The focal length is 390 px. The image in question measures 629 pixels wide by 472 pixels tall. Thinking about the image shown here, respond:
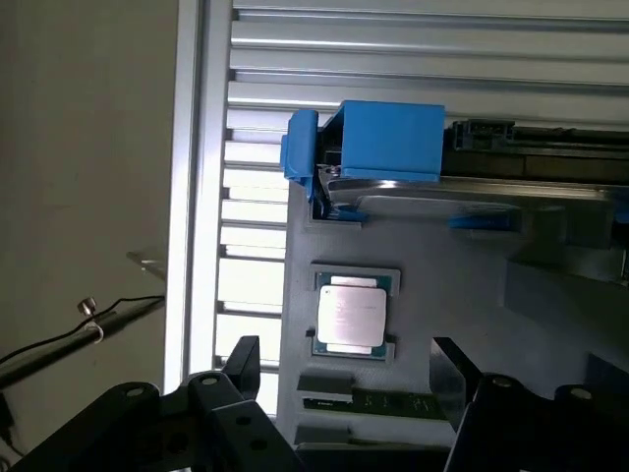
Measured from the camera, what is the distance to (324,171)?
109mm

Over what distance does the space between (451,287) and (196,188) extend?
186 millimetres

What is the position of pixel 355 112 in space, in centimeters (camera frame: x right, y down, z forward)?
(1.1, -3.3, 10.0)

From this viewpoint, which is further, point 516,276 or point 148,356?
point 148,356

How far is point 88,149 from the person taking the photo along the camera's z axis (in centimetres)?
117.2

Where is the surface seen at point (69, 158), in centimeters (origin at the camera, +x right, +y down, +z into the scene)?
(-75.5, -25.2, 118.1)

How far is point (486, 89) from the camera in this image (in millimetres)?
250

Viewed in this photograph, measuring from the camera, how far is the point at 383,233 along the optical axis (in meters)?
0.253

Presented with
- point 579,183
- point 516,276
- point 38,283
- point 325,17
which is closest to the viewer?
point 579,183

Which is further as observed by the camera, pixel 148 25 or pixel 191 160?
pixel 148 25

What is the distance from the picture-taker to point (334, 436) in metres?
0.255

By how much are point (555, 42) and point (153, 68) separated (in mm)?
1161

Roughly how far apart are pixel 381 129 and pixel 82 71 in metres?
1.375

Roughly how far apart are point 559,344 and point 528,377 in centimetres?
2.9

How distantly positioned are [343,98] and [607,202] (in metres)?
0.182

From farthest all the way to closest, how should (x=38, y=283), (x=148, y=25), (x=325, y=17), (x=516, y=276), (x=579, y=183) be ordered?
(x=38, y=283)
(x=148, y=25)
(x=325, y=17)
(x=516, y=276)
(x=579, y=183)

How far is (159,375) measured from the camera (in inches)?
45.72

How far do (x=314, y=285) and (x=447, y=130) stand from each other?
0.512ft

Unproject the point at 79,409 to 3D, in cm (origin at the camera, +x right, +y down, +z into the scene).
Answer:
(-73.5, 52.9, 119.6)

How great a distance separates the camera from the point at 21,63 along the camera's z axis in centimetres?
118.3

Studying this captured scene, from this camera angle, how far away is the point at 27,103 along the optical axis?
3.898 ft

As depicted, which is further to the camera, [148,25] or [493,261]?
[148,25]

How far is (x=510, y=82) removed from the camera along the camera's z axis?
24.8cm
